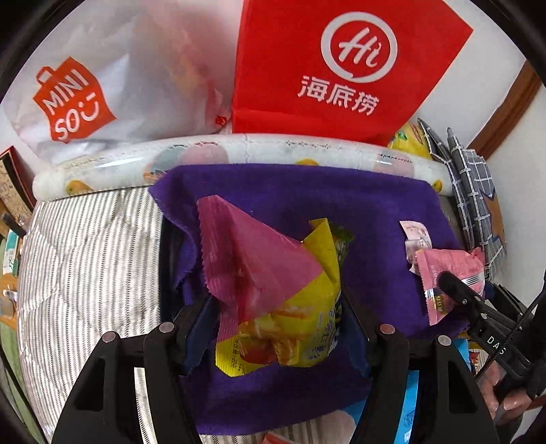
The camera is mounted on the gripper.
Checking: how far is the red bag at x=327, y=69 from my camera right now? about 158 mm
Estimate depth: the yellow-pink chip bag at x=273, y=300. about 87 mm
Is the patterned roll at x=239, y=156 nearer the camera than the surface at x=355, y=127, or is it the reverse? the patterned roll at x=239, y=156
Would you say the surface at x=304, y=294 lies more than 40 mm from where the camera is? yes
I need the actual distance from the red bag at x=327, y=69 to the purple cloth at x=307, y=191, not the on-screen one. about 132 mm
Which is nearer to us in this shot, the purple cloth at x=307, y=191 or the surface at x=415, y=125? the purple cloth at x=307, y=191
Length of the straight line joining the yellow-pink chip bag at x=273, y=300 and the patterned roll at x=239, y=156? about 135 mm
